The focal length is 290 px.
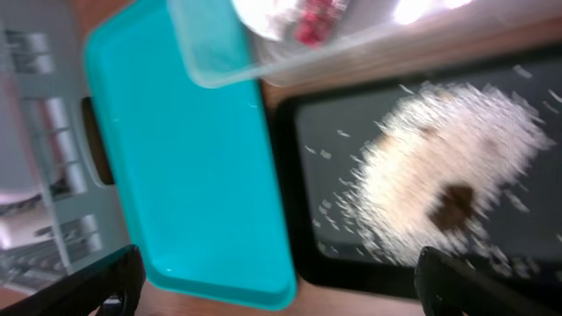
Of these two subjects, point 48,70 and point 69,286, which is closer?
point 69,286

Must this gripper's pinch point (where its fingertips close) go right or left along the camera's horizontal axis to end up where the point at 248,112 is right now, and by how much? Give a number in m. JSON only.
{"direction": "left", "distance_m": 0.034}

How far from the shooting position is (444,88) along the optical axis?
22.8 centimetres

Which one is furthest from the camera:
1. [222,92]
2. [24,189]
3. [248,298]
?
[24,189]

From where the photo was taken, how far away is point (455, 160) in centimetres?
23.4

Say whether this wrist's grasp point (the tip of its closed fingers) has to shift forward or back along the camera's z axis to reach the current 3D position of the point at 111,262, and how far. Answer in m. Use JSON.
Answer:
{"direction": "back", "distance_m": 0.017}

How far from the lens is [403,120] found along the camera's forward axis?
9.77 inches

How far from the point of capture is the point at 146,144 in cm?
43.4

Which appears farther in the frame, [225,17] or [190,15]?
[225,17]

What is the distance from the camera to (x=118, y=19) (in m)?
0.40

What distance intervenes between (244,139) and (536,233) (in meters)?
0.28

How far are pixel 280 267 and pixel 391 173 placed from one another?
0.592ft

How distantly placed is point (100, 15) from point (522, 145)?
0.55 metres

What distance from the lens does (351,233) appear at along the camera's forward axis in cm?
29.3

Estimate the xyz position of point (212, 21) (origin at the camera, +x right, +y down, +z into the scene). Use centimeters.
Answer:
(-5.7, -11.8, 24.8)

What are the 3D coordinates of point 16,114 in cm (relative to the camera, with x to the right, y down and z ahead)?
(-36.8, -5.9, 39.6)

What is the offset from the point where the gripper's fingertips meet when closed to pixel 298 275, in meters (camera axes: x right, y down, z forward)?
(0.023, 0.103, 0.235)

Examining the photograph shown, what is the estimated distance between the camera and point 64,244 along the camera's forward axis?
418 millimetres

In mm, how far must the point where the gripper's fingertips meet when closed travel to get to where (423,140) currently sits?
199

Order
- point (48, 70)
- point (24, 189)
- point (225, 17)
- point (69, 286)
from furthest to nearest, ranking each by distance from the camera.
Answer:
point (24, 189) → point (48, 70) → point (225, 17) → point (69, 286)

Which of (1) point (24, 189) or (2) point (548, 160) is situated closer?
(2) point (548, 160)

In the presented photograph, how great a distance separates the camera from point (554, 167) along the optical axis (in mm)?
205

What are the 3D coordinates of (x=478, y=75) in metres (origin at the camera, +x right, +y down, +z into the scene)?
(0.153, -0.063, 0.216)

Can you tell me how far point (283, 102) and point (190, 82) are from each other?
0.464ft

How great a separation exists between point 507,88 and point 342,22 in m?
0.14

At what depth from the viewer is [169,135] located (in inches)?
15.96
